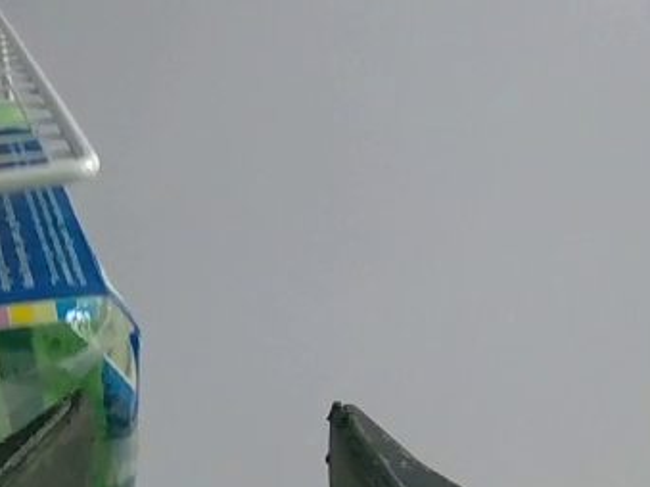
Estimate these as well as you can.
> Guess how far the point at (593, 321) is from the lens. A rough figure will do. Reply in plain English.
The distance between the lens and the point at (593, 321) is 490 mm.
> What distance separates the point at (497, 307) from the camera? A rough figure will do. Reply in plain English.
The z-distance from the camera to the point at (497, 307) is 453 mm.
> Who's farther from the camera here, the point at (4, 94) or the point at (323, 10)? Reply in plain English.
Of the point at (4, 94) and the point at (323, 10), the one with the larger depth is the point at (323, 10).
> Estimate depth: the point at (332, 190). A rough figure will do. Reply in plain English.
Measured from the camera, the point at (332, 190) is 382 mm away.
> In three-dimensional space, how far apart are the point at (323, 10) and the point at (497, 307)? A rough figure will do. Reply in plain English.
The segment joining the point at (323, 10) and the point at (497, 307) has a length of 203 mm.
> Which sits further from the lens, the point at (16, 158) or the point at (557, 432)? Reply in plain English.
Comparing how far the point at (557, 432) and the point at (16, 158) are from the camera, the farther is the point at (557, 432).
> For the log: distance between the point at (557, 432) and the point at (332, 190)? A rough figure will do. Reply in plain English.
Measured in 3D, the distance from the point at (557, 432) to the point at (332, 190) is 255 mm.
